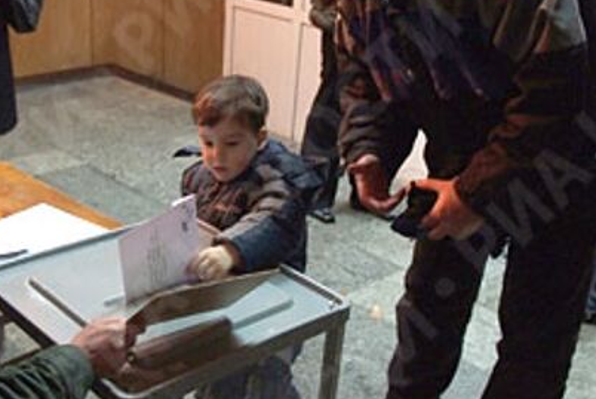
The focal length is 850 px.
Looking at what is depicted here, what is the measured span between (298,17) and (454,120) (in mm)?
2621

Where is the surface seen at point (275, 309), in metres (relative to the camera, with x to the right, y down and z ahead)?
(-0.04, 0.17, 1.32)

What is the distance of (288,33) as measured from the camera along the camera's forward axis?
4171 mm

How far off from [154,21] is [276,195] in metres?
3.82

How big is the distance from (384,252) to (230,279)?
76.6 inches

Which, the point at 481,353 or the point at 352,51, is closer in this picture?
the point at 352,51

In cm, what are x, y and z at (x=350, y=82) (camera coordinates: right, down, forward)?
(11, -25, 184)

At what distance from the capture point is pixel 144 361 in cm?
116

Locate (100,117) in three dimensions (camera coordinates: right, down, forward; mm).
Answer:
(-1018, -420, 4323)

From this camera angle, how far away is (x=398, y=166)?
1.85m

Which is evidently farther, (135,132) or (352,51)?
(135,132)

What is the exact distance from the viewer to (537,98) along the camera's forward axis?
1388 mm

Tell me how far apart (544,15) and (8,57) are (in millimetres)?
1976

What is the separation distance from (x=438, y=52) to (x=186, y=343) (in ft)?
2.18

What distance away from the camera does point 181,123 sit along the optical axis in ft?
14.1

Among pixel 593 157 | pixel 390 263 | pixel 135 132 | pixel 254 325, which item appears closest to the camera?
pixel 254 325

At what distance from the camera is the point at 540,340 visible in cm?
168

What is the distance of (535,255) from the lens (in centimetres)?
164

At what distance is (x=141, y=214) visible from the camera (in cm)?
323

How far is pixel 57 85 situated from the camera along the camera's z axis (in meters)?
4.81

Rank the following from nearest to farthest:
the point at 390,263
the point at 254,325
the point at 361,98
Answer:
the point at 254,325 → the point at 361,98 → the point at 390,263

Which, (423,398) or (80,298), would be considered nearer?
(80,298)

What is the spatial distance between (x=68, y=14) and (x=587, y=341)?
11.0 feet
